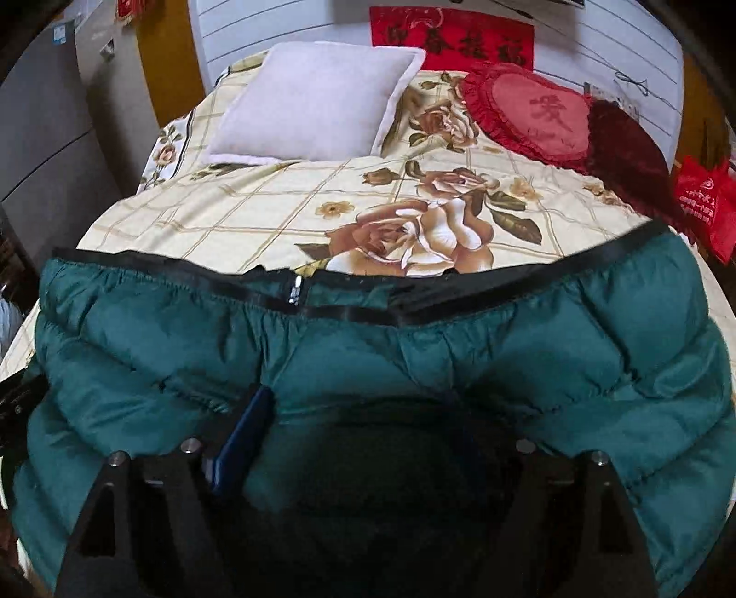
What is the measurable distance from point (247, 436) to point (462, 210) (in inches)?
11.91

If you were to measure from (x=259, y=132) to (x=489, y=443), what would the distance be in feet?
1.980

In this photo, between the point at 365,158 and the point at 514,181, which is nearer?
the point at 514,181

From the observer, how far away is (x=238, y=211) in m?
0.346

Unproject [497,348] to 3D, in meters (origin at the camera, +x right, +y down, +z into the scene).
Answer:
(0.064, 0.015, 0.115)

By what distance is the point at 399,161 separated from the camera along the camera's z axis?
14.66 inches

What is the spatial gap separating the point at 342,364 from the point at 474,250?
0.190 metres

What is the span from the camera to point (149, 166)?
0.583m

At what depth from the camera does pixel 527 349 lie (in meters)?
0.110

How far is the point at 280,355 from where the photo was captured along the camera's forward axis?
131 millimetres

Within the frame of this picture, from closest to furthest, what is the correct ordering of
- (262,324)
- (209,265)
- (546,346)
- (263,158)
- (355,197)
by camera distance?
(546,346) → (262,324) → (209,265) → (355,197) → (263,158)

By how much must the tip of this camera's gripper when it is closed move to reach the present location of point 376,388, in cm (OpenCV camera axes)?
(0.8, -0.5, -1.3)

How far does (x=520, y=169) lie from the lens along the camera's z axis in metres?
0.471

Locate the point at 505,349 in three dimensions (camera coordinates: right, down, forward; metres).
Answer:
(0.068, 0.016, 0.113)

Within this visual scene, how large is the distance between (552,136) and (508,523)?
32.04 inches

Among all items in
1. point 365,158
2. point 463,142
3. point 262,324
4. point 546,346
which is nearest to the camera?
point 546,346

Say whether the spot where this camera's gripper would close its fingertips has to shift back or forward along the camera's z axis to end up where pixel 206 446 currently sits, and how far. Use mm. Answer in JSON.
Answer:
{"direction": "back", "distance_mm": 58}

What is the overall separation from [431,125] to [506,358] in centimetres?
66.2

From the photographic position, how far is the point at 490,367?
0.115 meters

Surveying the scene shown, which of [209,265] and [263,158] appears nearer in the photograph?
[209,265]

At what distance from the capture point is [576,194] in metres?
0.335

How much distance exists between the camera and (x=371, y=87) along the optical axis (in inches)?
16.53

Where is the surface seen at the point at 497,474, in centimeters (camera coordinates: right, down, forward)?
(4.1, 4.6, 6.4)

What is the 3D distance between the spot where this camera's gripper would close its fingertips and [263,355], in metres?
0.049

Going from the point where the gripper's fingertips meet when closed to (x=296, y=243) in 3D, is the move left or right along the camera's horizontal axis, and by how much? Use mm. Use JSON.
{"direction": "left", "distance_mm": 60}

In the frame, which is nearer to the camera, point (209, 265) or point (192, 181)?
point (209, 265)

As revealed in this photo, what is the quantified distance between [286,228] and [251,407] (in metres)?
0.245
